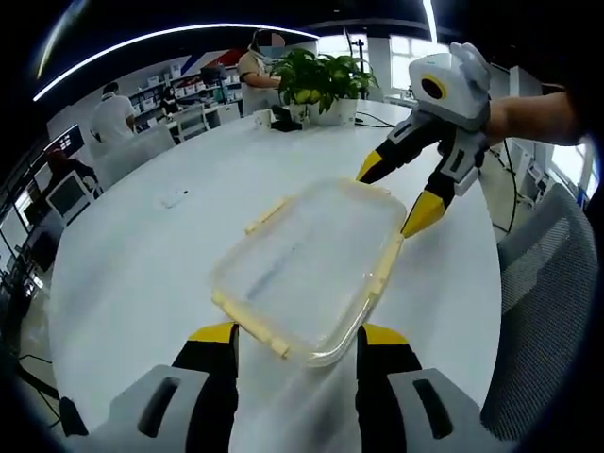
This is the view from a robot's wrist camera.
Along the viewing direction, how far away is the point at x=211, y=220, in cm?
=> Approx. 29.5 cm
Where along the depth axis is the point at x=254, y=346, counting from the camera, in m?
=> Approx. 0.155 m
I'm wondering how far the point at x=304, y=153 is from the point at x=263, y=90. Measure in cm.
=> Approx. 112.8 cm
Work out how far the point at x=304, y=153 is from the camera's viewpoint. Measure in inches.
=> Approx. 18.2 in
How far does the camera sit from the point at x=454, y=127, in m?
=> Approx. 0.132 m
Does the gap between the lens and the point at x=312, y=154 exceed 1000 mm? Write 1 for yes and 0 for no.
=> 0
